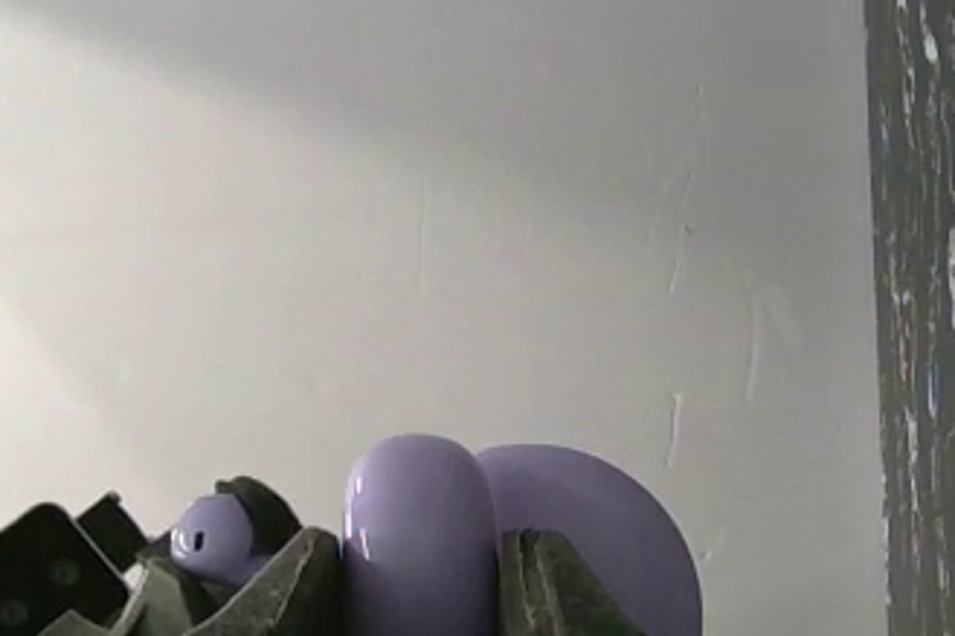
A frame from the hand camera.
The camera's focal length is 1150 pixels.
Prompt: For a two-finger grasp, how wide is the pale purple earbud at [210, 541]? Measure in cm. Just the number.
Response: 1.6

Prompt: Let me know the depth of the pale purple earbud at [210, 541]. Measure in cm. Just the number.
Response: 21.0

